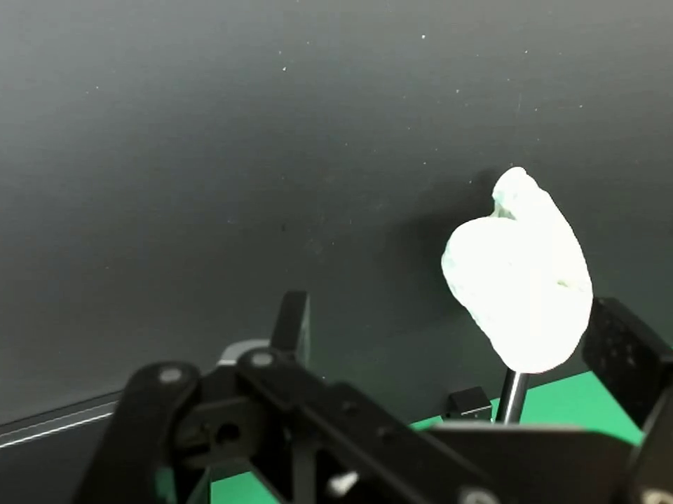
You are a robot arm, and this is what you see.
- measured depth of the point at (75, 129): 41.4 cm
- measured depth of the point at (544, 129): 50.4 cm
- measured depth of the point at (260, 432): 11.6 cm
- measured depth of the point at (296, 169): 47.2 cm
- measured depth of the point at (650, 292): 66.7 cm
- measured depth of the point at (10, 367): 51.3 cm
